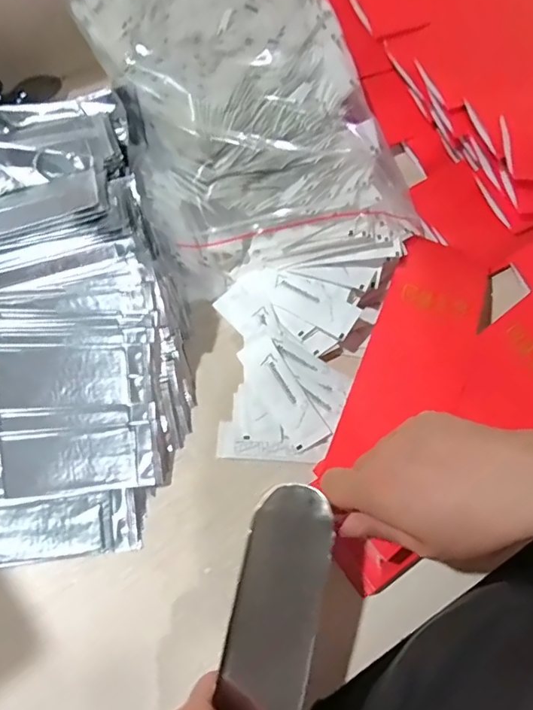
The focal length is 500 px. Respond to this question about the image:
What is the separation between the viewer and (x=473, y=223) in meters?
0.479

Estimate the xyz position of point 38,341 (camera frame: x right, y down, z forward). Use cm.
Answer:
(-16.0, -0.9, 35.2)

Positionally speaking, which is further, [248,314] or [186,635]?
[248,314]

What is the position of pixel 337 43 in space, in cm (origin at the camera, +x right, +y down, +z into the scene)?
(6.4, -28.1, 46.7)

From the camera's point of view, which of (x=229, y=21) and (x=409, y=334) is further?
(x=229, y=21)

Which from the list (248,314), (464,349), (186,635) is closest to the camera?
(186,635)

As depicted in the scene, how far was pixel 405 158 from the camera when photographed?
20.46 inches

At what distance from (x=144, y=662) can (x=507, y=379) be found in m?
0.327

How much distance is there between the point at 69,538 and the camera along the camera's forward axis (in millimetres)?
350

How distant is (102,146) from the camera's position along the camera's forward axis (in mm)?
377

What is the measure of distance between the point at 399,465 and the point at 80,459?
0.733 feet

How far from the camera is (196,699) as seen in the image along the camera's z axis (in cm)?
28.0

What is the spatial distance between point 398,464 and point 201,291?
0.235 metres

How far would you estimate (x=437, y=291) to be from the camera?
41.0cm

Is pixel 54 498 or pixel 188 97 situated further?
pixel 188 97

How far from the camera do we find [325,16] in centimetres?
48.1

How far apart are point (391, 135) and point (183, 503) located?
1.387ft

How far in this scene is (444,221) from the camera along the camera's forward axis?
0.486 metres

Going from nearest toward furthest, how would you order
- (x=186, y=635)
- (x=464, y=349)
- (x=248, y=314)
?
1. (x=186, y=635)
2. (x=464, y=349)
3. (x=248, y=314)

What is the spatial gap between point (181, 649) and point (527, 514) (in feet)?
0.787

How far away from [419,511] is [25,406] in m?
0.272

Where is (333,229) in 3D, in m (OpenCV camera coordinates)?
(0.055, -0.102, 0.416)

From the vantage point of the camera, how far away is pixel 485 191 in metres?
0.488
